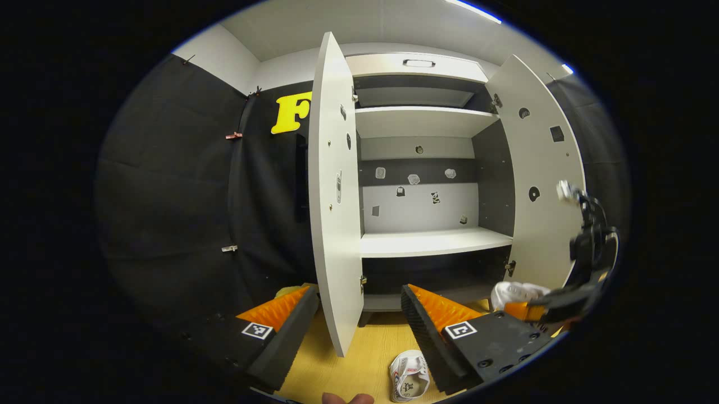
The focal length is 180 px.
1. From the camera's point of view, which is nearer: pixel (277, 155) or pixel (417, 181)?
pixel (417, 181)
2. how much deeper in the frame is pixel (463, 221) than pixel (494, 115)
Answer in m.
0.265 meters
3. I'm wondering how far pixel (413, 283) is from pixel (277, 155). Answer in m.
0.951 meters
4. how far away is pixel (413, 283) from the camera in this shot
Answer in m.
0.561 meters
5. Determine whether pixel (465, 298) or pixel (450, 267) is closer to the camera.
pixel (465, 298)
6. Let me check the distance from pixel (494, 115) to pixel (450, 267). Answer in m.
0.678 meters
